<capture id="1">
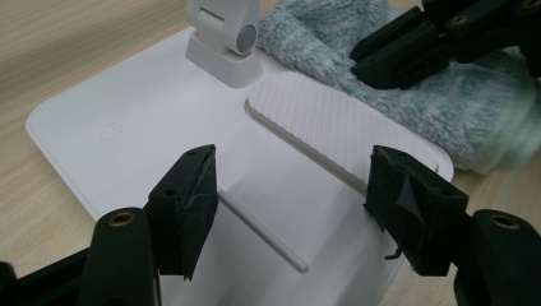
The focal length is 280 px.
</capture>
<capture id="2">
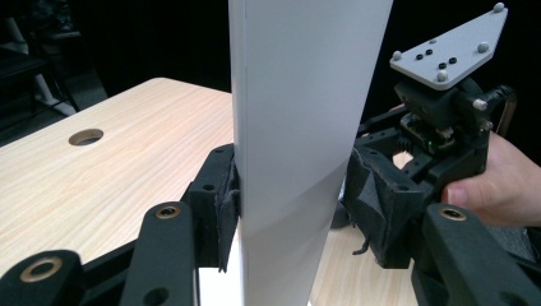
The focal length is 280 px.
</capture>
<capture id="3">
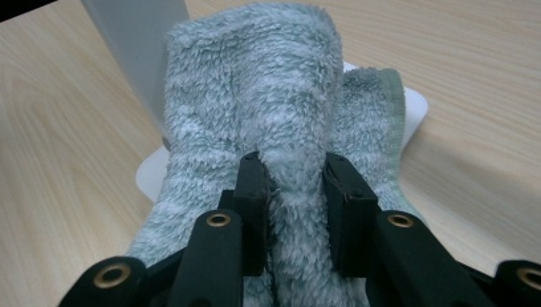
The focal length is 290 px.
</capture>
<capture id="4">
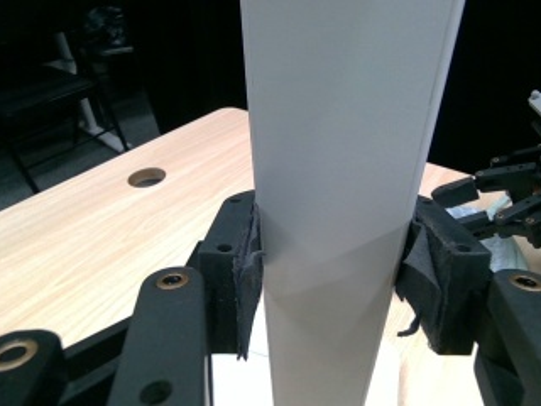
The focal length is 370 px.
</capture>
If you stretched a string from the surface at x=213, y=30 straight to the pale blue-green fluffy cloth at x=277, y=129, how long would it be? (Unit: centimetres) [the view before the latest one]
Close to 5.8cm.
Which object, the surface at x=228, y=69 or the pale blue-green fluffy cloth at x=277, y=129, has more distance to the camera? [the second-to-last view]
It's the surface at x=228, y=69.
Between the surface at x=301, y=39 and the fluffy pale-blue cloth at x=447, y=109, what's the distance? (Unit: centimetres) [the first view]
I get 7.8cm.
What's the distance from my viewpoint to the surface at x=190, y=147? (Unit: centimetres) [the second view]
42.4cm or so.
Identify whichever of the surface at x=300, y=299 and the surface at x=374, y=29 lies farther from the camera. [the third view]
The surface at x=374, y=29, I'd say.
